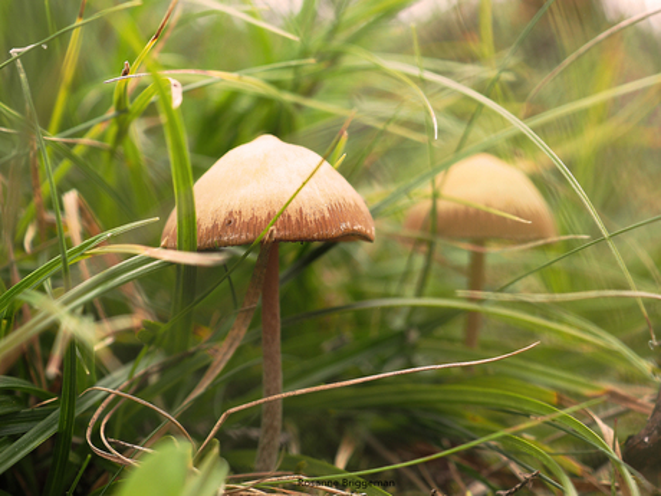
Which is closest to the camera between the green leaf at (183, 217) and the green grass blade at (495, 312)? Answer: The green leaf
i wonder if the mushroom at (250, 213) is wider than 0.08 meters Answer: No
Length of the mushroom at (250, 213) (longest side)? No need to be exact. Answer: Around 0.06 meters
